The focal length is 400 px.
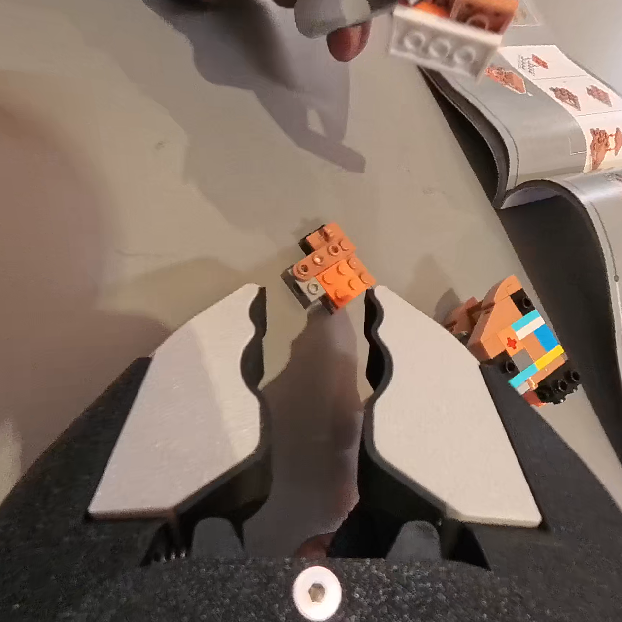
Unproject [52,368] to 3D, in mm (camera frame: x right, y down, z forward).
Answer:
(-86, 19, 133)

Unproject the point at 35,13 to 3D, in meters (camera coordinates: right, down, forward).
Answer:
(-0.120, -0.130, 0.177)

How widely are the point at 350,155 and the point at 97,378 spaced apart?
0.15 meters

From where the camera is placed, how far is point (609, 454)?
0.598 feet

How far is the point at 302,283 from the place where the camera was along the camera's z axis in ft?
0.52

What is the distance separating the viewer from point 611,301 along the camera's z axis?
0.561 ft

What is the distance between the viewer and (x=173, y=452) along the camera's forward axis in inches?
2.82

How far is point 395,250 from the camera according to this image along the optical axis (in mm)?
188

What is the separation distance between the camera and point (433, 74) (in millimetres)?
230

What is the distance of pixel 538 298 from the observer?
203 millimetres

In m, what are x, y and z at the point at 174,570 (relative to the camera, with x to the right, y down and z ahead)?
(-0.018, 0.034, 0.052)

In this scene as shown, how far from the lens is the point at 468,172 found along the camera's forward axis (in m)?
0.22

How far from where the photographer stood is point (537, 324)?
15.3cm

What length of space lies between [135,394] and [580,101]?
0.948 ft
